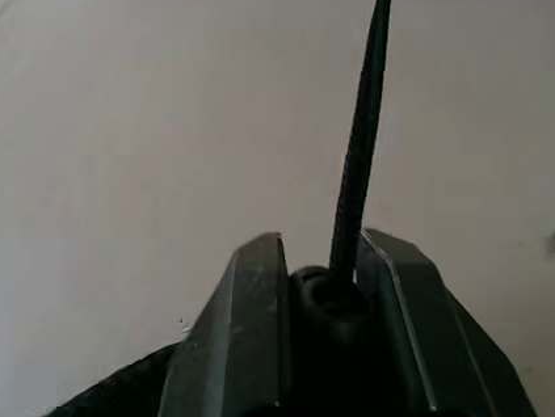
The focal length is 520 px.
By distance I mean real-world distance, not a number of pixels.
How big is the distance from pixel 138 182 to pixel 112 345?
49 millimetres

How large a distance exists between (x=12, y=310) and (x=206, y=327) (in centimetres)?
10.1

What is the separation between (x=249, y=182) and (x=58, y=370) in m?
0.071

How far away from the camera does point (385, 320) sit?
7.0cm

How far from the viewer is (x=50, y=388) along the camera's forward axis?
0.130 metres

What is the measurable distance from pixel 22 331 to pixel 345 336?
0.107 m

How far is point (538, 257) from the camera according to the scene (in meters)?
0.115

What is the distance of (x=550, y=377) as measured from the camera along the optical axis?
10.2cm

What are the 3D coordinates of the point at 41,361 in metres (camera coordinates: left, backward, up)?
(0.063, -0.134, -0.041)

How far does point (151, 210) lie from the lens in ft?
0.486

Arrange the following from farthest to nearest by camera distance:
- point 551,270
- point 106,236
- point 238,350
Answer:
point 106,236 > point 551,270 > point 238,350

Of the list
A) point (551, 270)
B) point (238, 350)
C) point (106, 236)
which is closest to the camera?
point (238, 350)

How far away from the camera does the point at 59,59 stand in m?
0.189

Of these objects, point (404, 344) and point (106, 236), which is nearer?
point (404, 344)

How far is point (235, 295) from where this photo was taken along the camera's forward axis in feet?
0.231

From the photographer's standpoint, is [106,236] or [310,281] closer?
[310,281]

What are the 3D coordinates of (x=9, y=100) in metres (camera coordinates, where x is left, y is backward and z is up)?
(0.098, -0.186, 0.040)

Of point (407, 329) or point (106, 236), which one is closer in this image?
point (407, 329)

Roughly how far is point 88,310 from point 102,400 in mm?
53

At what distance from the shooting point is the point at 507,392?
61mm

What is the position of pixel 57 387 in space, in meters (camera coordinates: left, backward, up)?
(0.056, -0.129, -0.046)

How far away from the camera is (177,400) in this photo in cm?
6.0

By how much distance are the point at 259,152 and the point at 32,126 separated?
0.086 metres
